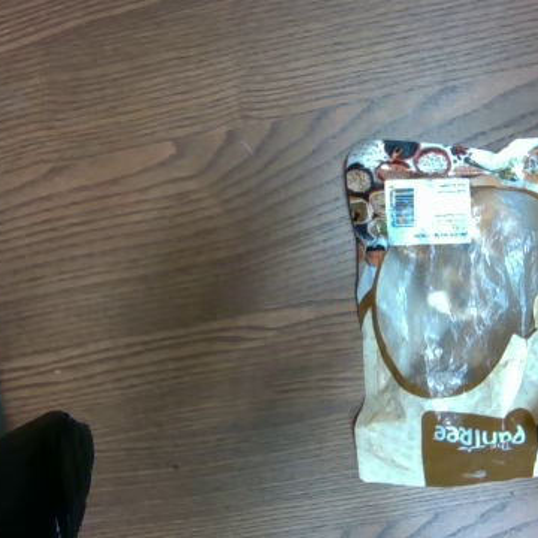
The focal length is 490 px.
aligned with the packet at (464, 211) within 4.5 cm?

No.

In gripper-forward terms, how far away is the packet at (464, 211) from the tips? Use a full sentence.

In the pointing direction, the distance still to close between the jaws and the packet at (464, 211) is 195 mm.

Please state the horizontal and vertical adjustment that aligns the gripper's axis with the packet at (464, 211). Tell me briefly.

Shift 87 mm to the right and 20 mm down.

